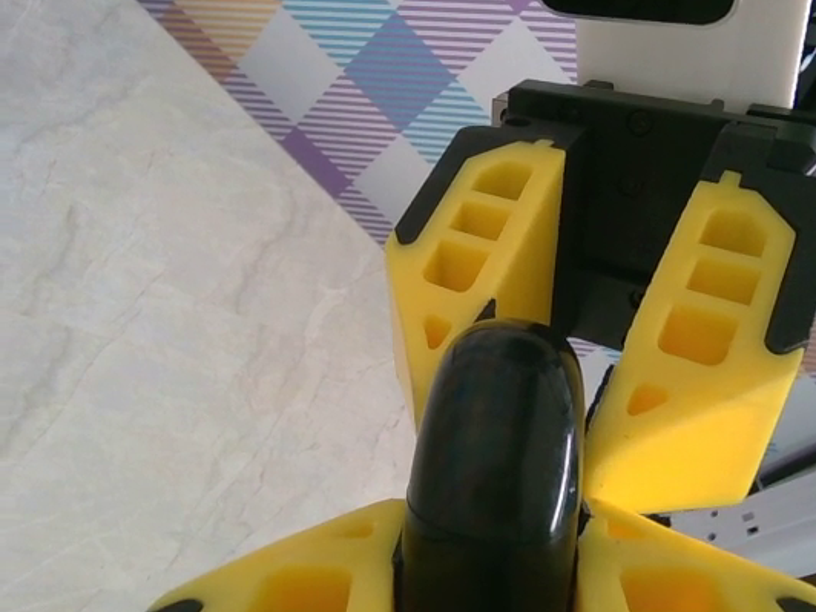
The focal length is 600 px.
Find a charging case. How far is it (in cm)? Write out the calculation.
Position in the image: (491, 490)
Endpoints: (406, 491), (579, 505)
Apparent size = √((579 - 406)² + (505 - 491)²) = 174 px
Real size ≈ 1.9 cm
Depth = focal length × real size / apparent size = 600 × 1.9 / 174 = 6.6 cm
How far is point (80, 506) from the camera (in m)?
0.318
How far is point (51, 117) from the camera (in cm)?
43.4
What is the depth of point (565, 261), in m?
0.146
